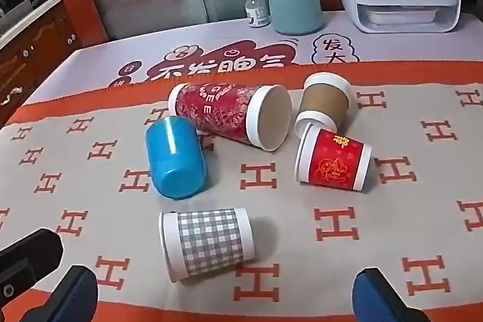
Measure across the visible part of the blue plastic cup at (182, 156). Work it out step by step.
Physical size ≈ 6.9 cm
Endpoints: (149, 162), (202, 153)
Size in pixels = √((202 - 149)² + (162 - 153)²) = 54 px
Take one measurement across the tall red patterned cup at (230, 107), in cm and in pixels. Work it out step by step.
Physical size ≈ 7.1 cm
Endpoints: (222, 135), (238, 84)
Size in pixels = √((238 - 222)² + (135 - 84)²) = 53 px
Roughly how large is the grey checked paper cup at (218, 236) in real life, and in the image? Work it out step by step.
Physical size ≈ 8.6 cm
Endpoints: (163, 248), (251, 229)
Size in pixels = √((251 - 163)² + (248 - 229)²) = 90 px
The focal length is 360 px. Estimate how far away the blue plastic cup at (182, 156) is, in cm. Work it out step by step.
Depth = focal length × physical size / size in pixels = 360 × 6.9 / 54 = 46.0 cm
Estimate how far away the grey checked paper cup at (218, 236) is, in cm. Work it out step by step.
Depth = focal length × physical size / size in pixels = 360 × 8.6 / 90 = 34.4 cm
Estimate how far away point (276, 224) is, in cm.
39.8
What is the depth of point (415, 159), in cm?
41.4
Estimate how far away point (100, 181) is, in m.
0.52
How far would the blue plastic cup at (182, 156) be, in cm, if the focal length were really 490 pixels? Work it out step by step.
Depth = focal length × physical size / size in pixels = 490 × 6.9 / 54 = 62.6 cm
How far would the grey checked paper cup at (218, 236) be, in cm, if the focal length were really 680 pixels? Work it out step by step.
Depth = focal length × physical size / size in pixels = 680 × 8.6 / 90 = 65.0 cm
